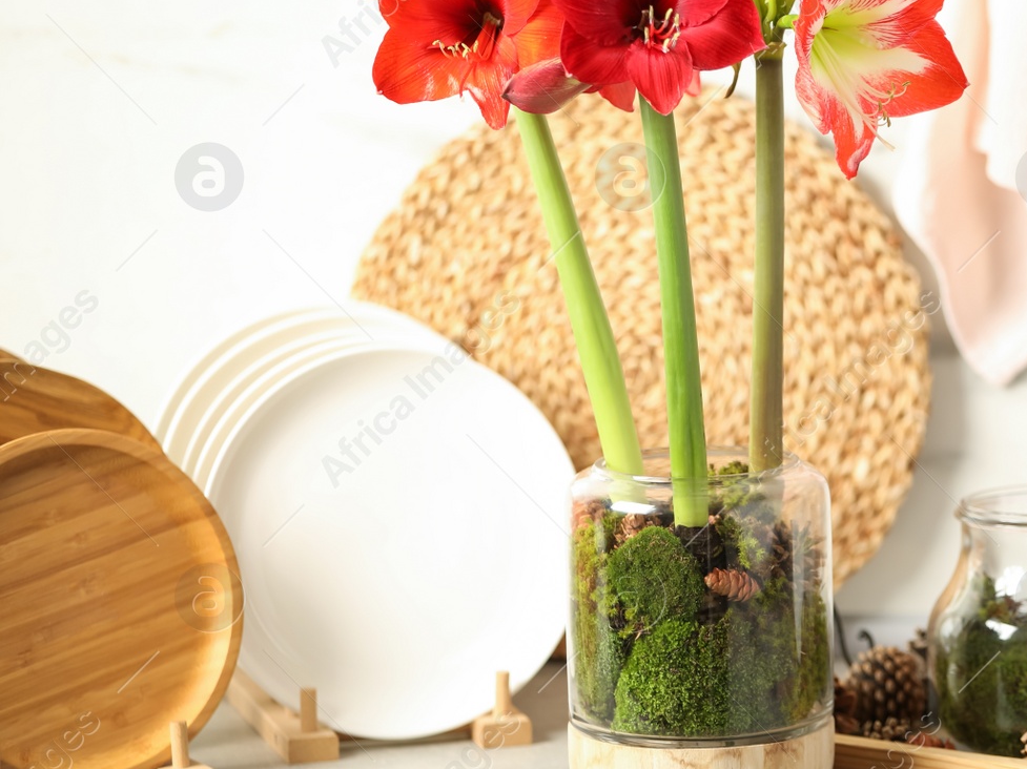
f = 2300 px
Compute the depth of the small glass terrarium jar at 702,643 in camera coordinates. 122.5 centimeters
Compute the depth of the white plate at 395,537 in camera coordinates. 146.0 centimeters
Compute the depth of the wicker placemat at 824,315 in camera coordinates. 152.9 centimeters
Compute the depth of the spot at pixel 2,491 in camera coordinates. 129.5 centimeters
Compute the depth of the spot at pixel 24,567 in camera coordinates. 130.3 centimeters
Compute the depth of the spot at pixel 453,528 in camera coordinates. 146.5 centimeters
